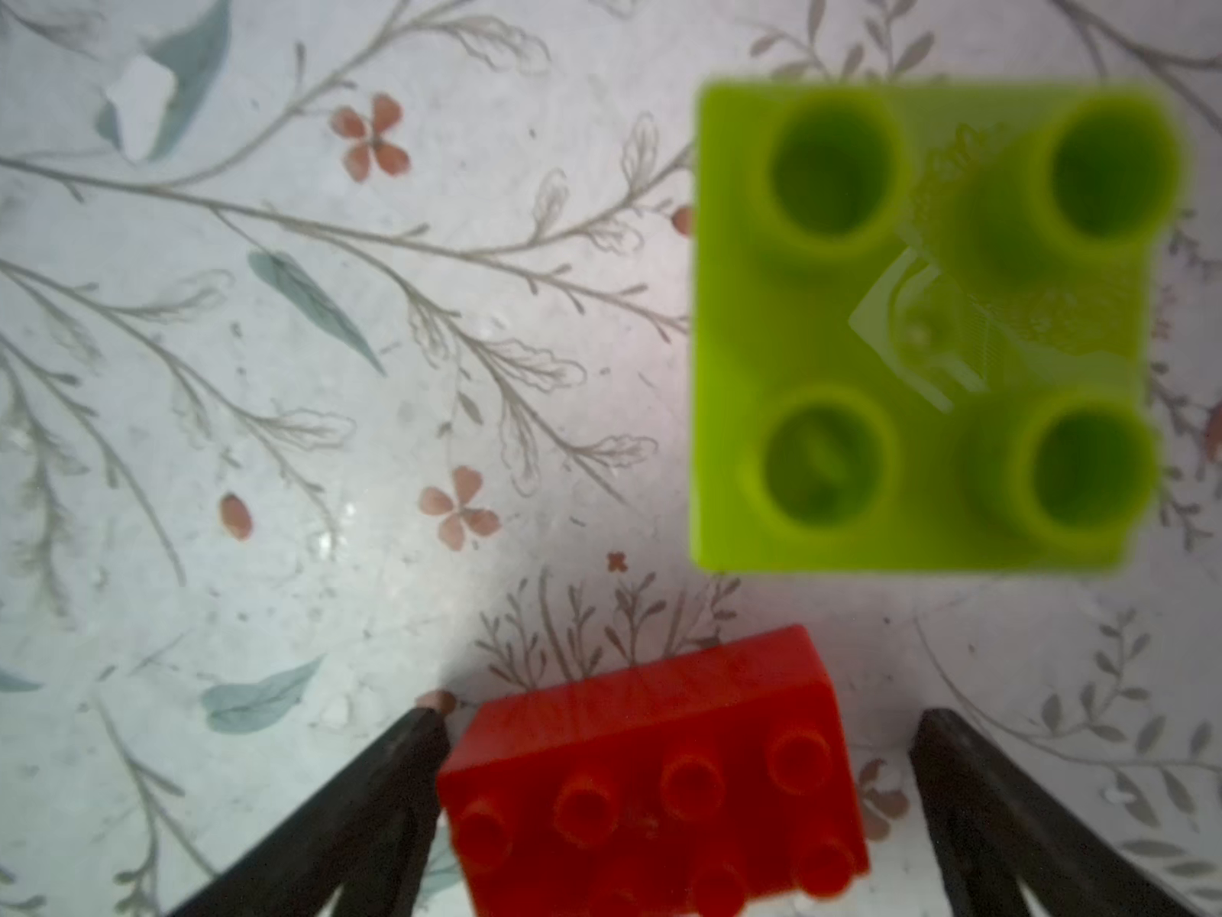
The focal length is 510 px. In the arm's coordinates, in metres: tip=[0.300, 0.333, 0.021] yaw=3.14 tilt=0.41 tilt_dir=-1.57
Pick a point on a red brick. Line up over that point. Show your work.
Red brick: at (652, 785)
Going straight down, the gripper lands at: (683, 741)
Error right in the picture ~ -0.005 m
Error up in the picture ~ 0.003 m
Picture right, in the arm's axes = (cos(yaw), sin(yaw)) = (cos(3.14), sin(3.14)) = (-1.000, 0.002)
Picture up, in the arm's axes = (-sin(yaw), cos(yaw)) = (-0.002, -1.000)
Move = error right * picture right + error up * picture up = -0.005 * (-1.000, 0.002) + 0.003 * (-0.002, -1.000) = (0.005, -0.003) m
Target = tip + move = (0.300, 0.333) + (0.005, -0.003) = (0.305, 0.330) m
Distance to move = sqrt(0.005**2 + (-0.003)**2) = 0.006 m
Lined up before moving (within 0.02 m)? 0.006 < 0.02, so yes
